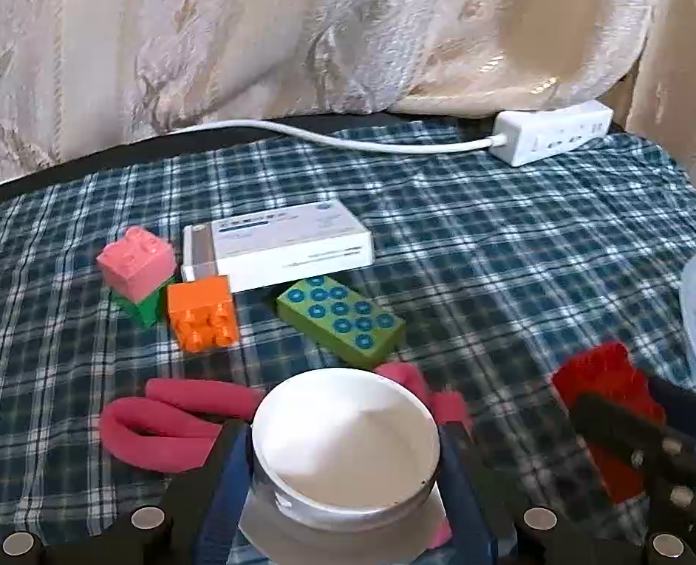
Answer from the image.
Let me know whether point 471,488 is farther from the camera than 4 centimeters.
Yep.
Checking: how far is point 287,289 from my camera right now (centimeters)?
25.5 centimeters.
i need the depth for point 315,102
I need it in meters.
0.397 meters.
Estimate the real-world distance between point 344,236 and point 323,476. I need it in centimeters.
15.2 centimeters.
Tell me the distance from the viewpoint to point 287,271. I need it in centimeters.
23.5 centimeters.
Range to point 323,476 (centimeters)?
10.4 centimeters.
